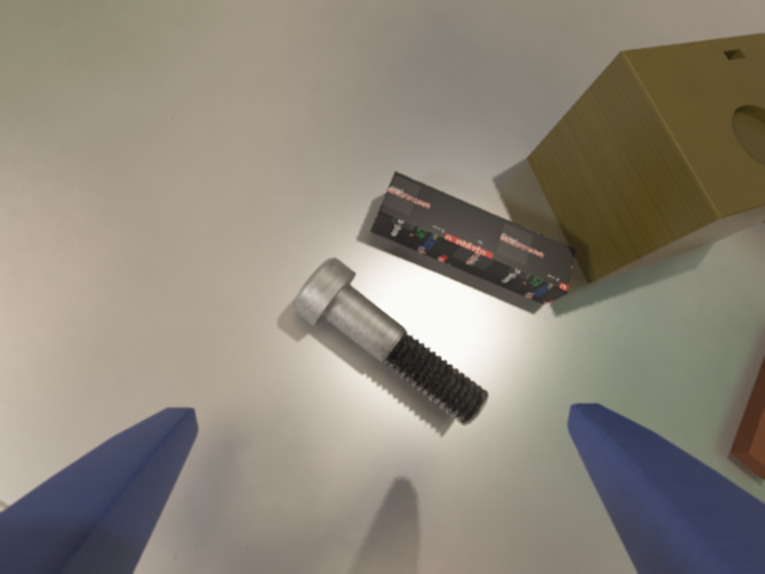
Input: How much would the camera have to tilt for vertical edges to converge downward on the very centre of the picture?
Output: Approximately 22°.
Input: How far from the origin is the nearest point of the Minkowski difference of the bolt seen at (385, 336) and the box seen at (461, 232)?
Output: Approximately 1.0 in.
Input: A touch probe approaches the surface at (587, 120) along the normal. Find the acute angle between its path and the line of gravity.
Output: Approximately 90°.
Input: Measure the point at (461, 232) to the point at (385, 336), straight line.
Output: Approximately 2.1 in.
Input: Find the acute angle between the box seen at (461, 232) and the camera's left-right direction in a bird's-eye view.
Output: Approximately 19°.
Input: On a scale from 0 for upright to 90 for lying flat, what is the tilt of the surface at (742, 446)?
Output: Approximately 0°.
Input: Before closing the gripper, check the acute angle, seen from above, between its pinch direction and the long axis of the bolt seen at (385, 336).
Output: Approximately 37°.
